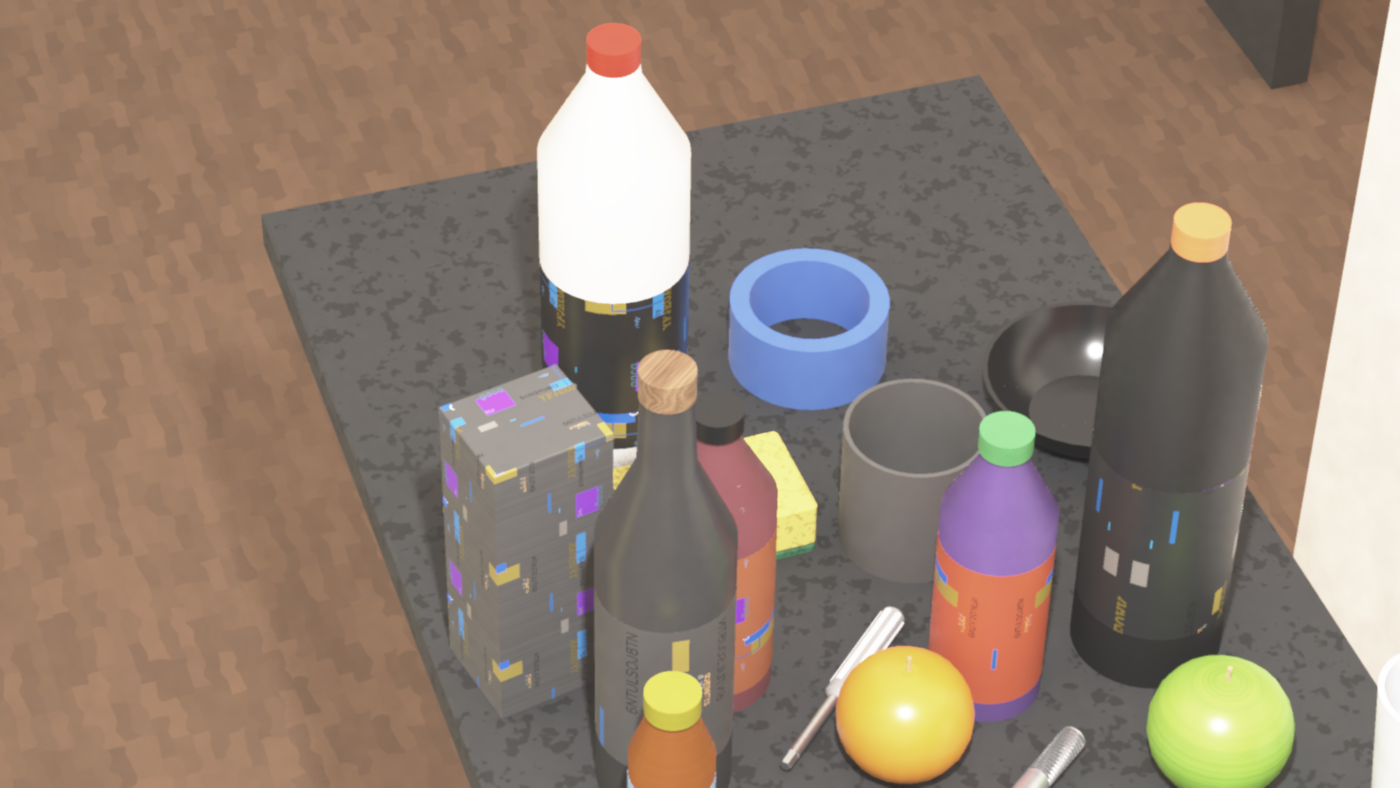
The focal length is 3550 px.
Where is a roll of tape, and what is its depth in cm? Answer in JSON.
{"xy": [808, 360], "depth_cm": 219.1}
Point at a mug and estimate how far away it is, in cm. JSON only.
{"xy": [893, 501], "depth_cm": 206.4}
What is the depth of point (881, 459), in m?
2.15
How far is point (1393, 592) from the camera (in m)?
2.78
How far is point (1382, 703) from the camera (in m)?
1.89
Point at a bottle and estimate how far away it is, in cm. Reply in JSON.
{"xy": [996, 570], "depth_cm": 194.2}
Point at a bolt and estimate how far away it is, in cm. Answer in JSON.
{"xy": [1053, 760], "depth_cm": 197.7}
